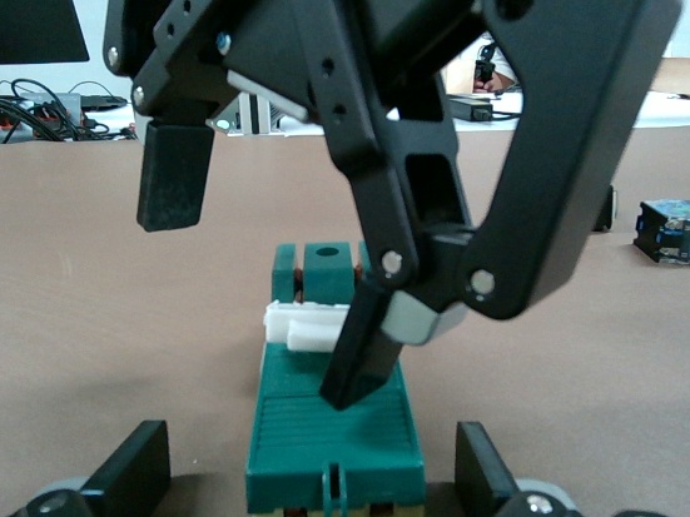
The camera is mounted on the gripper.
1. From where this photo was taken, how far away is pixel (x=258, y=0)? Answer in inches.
4.6
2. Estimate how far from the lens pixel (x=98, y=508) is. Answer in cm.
11.1
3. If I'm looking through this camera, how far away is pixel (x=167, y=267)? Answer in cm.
29.4
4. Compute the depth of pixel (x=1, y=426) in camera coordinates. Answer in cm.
16.9
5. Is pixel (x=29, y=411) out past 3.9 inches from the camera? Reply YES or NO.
YES
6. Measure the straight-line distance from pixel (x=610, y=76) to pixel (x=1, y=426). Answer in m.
0.208
